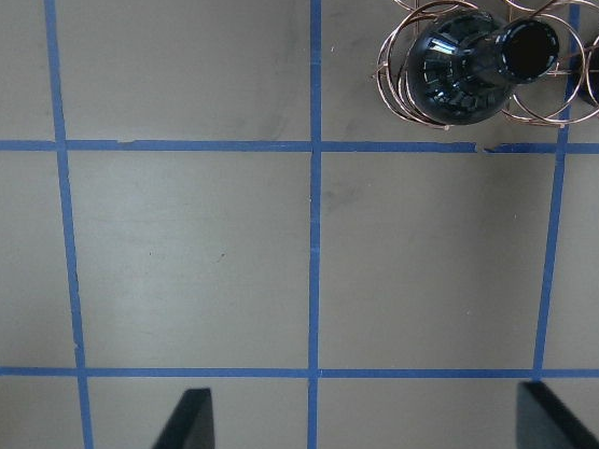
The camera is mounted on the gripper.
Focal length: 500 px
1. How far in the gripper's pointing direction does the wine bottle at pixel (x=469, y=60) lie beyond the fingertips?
119 mm.
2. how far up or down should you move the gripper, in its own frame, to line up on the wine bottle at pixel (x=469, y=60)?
Up by 130 mm.
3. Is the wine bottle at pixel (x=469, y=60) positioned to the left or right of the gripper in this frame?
Right.
